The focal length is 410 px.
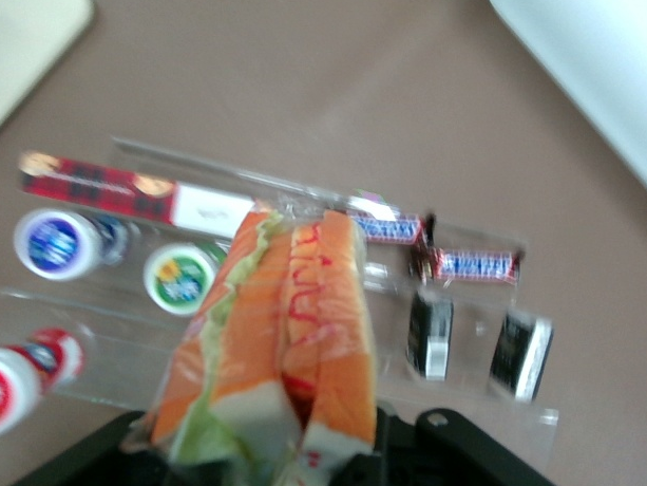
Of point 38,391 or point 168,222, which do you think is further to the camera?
point 168,222

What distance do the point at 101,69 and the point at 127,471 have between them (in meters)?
0.52

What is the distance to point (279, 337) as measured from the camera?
9.2 centimetres

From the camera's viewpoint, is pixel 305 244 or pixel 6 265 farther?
pixel 6 265

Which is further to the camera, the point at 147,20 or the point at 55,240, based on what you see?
the point at 147,20

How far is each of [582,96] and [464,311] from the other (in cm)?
32.1

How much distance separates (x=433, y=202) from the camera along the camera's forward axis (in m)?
0.52

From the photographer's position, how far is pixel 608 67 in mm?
479

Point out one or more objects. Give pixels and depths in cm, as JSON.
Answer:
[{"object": "sandwich", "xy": [271, 339], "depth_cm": 9.1}]

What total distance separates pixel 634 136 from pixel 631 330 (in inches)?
10.18

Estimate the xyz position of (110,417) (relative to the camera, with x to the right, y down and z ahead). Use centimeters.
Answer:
(-26.4, 21.6, 50.5)

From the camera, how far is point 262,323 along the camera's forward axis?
0.10 m

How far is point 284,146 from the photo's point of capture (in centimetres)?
50.5

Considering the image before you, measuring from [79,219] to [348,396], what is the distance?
1.073 ft

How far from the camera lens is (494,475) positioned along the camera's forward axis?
0.08 m

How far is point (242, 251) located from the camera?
5.09 inches

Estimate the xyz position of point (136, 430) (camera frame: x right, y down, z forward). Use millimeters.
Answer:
(-44, 44, 96)

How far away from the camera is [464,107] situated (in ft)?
1.70
